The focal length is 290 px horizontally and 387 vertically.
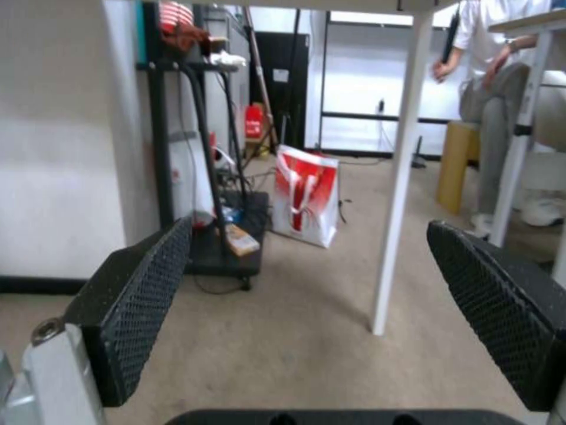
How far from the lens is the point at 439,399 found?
0.703 meters

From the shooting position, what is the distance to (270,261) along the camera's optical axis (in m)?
1.209

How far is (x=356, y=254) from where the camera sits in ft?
4.268

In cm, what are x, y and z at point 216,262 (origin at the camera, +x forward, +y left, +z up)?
(102.7, 24.5, -13.1)

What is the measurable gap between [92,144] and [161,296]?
3.024ft

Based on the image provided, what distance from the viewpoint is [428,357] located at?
81.4 centimetres

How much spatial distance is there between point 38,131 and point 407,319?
120.8cm

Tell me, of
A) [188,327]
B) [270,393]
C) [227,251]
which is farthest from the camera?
[227,251]

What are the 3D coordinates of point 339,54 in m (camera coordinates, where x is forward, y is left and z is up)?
(2.697, -0.517, 1.128)

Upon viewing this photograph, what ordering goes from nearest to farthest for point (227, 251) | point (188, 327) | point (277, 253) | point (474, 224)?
1. point (188, 327)
2. point (227, 251)
3. point (277, 253)
4. point (474, 224)

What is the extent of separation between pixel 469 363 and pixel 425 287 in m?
0.327

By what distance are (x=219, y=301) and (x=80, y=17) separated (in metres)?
0.728

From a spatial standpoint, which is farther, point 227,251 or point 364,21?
point 364,21

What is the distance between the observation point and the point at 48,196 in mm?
873

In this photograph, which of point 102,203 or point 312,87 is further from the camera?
point 312,87

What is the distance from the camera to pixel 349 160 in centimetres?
277.8

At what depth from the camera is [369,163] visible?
8.952ft

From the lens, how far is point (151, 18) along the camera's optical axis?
858mm

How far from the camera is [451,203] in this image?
1799mm

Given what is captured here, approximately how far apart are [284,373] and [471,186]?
6.938 feet

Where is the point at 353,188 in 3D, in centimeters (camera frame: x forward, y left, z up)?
(208.5, -49.6, 14.0)

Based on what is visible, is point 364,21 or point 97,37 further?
point 364,21

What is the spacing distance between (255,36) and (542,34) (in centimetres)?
208.2
